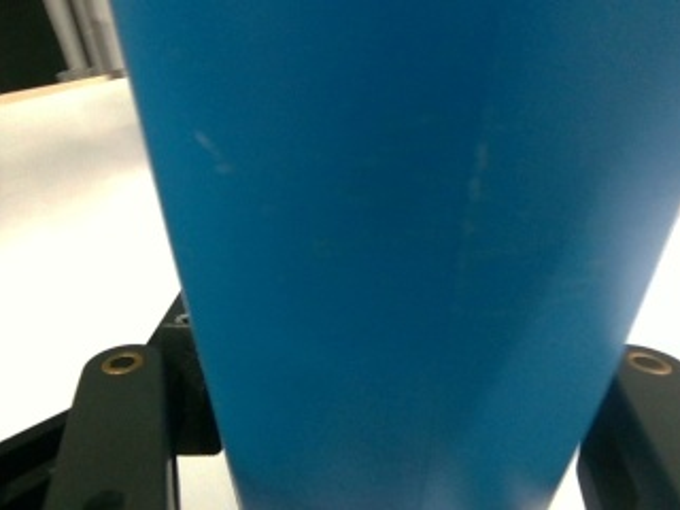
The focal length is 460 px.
<question>So how far away from us is the point at (130,368) in this picture?</question>
<answer>Around 7.4 cm</answer>
<question>Which one is more distant from the lens: the point at (113,285) or the point at (642,394)?</question>
<answer>The point at (113,285)</answer>
<question>Of the point at (313,477) and the point at (506,94), which has the smaller depth?</question>
<answer>The point at (506,94)</answer>
<question>From the camera, how far is the point at (453,215)?</question>
<answer>Around 4.0 cm</answer>
<question>What's the depth of the point at (52,345) in this frame?</question>
<answer>Around 22.6 cm</answer>
<question>If you stretched a string from the point at (113,285) straight to the point at (506,94), how long would it be?</question>
<answer>Around 26.8 cm</answer>
